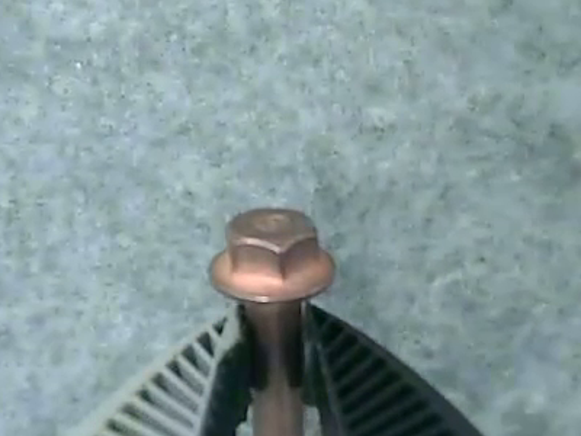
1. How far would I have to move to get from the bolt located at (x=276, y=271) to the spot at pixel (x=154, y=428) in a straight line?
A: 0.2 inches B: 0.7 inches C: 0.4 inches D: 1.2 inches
D
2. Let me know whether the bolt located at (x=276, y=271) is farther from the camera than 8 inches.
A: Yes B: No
B
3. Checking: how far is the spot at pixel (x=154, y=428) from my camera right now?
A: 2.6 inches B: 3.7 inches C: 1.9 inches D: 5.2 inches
B
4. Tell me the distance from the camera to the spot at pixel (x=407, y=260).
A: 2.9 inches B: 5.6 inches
B
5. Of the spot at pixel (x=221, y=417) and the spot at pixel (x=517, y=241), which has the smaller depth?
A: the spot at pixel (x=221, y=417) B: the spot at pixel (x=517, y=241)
A
